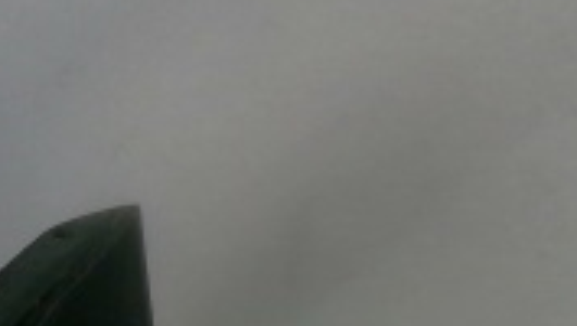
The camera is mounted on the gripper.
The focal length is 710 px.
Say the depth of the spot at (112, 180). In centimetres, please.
about 18.4 centimetres
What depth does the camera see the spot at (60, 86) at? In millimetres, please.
about 181 millimetres
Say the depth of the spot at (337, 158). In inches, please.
about 7.0 inches
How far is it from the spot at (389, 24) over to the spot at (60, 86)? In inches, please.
about 3.2 inches
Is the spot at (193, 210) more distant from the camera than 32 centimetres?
no
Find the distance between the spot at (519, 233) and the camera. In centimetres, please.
about 17.7 centimetres
